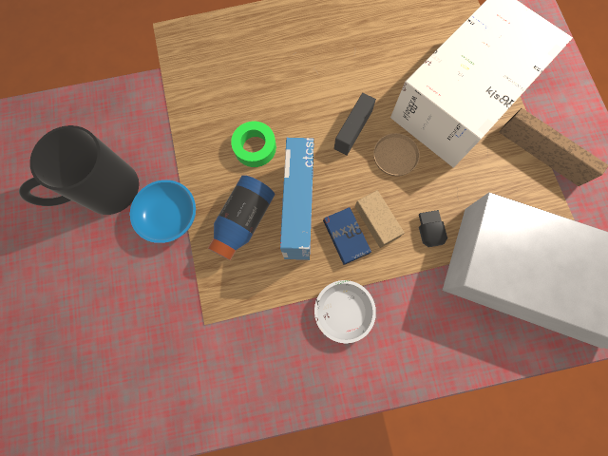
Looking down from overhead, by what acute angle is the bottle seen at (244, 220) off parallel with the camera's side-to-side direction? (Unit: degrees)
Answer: 63
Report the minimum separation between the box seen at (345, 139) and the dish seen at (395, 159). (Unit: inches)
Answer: 1
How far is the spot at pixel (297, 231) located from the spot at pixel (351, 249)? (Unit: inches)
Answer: 3
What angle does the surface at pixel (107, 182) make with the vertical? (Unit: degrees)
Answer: 0
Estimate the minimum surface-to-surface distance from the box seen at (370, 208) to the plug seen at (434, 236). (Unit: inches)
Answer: 1
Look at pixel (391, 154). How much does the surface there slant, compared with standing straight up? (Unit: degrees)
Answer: 90
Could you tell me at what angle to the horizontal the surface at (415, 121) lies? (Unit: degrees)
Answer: 90
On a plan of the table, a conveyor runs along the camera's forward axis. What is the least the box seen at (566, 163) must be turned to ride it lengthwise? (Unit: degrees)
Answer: 47
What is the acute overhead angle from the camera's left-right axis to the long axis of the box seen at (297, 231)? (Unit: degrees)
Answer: 88
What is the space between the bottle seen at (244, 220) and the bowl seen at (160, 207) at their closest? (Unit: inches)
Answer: 1
